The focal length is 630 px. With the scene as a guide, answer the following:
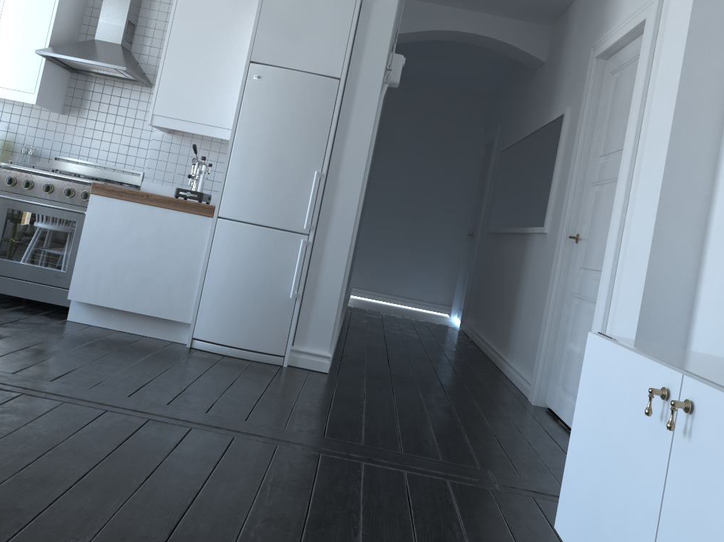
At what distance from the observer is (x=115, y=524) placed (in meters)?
1.80

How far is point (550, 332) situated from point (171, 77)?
120 inches

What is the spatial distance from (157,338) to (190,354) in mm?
354

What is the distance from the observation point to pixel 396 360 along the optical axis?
4854 mm

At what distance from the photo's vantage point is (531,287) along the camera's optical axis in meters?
4.87

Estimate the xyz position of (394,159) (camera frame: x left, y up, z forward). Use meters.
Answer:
(-0.45, 1.55, 8.71)

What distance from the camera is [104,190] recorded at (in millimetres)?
3899

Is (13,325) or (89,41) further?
(89,41)

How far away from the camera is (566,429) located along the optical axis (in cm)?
381

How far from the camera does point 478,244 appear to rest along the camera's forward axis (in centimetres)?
747

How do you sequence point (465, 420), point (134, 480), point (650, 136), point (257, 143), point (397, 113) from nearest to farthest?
point (134, 480)
point (650, 136)
point (465, 420)
point (257, 143)
point (397, 113)

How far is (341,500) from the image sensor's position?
2.24 meters

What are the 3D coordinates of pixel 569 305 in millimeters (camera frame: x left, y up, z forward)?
(-1330, -219, 4109)

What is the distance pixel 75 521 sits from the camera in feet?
5.82

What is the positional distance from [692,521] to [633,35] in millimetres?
3125

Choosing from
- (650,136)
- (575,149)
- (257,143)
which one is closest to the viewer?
(650,136)

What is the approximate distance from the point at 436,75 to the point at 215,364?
18.7 feet

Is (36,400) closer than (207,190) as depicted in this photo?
Yes

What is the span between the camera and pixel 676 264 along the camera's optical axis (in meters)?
2.49

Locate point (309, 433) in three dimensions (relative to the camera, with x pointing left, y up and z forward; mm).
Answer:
(225, -698, 2841)

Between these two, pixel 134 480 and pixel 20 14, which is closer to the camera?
pixel 134 480

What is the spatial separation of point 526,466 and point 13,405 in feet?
7.10

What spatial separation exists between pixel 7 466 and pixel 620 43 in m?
3.78
